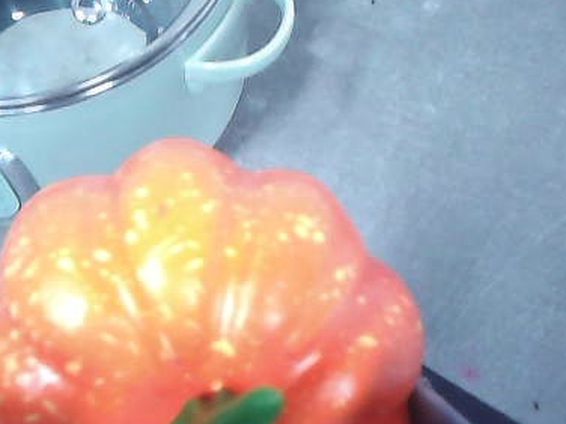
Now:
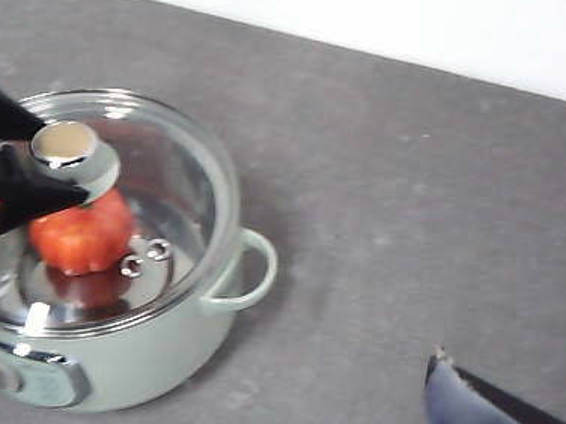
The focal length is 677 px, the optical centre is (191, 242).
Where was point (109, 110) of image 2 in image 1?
out of view
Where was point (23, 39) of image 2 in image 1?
out of view
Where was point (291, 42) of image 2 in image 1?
out of view
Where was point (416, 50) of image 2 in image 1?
out of view
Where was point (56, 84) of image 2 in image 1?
out of view
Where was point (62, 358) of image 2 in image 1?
out of view
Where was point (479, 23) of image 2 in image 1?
out of view
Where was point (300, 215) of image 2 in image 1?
out of view
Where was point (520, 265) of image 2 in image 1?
out of view
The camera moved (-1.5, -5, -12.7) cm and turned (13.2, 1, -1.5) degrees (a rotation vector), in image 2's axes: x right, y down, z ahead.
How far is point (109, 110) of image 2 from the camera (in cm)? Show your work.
Same point in image 1: out of view, so can't triangulate
Estimated depth ≈ 56.2 cm
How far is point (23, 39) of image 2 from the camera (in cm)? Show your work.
Same point in image 1: out of view, so can't triangulate
Estimated depth ≈ 85.0 cm
